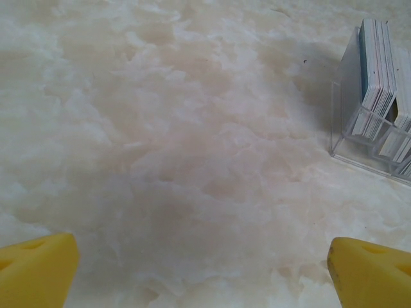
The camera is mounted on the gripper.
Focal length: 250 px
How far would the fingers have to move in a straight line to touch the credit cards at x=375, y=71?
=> 18.0 cm
